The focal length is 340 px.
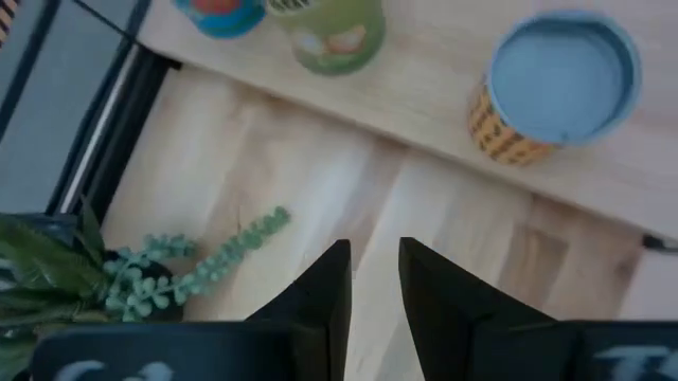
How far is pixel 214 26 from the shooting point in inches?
9.35

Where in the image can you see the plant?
[117,277]

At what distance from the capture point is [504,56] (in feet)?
0.532

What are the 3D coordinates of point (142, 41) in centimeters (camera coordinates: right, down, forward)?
(-15.6, -11.9, 26.5)

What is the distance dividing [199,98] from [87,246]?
0.490 ft

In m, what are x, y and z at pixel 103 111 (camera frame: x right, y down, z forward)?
(-0.208, -0.072, 0.296)

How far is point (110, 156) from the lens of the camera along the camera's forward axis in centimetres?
29.3

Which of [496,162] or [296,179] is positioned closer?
[496,162]

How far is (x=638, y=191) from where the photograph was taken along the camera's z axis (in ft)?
0.643

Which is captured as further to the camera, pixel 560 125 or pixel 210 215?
pixel 210 215

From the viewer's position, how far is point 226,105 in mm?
297

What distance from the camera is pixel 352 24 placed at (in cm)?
18.6

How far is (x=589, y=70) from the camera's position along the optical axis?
0.161m

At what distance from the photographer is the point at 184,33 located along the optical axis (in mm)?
259

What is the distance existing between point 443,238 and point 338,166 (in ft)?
0.320

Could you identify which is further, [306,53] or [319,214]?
[319,214]

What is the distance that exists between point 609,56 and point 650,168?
0.270 ft

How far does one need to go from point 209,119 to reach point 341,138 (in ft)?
0.392
